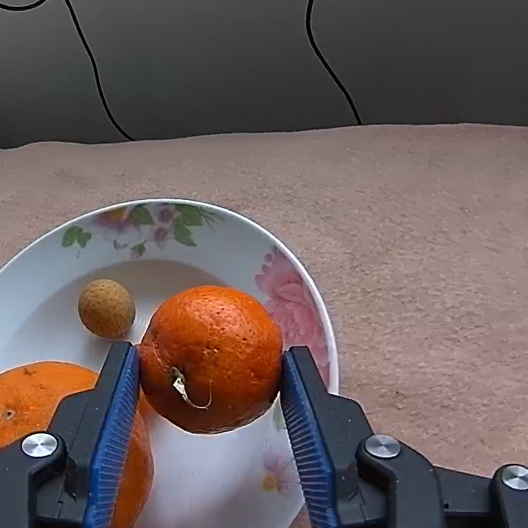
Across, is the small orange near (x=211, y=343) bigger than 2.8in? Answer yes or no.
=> no
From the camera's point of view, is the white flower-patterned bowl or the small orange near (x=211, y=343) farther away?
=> the white flower-patterned bowl
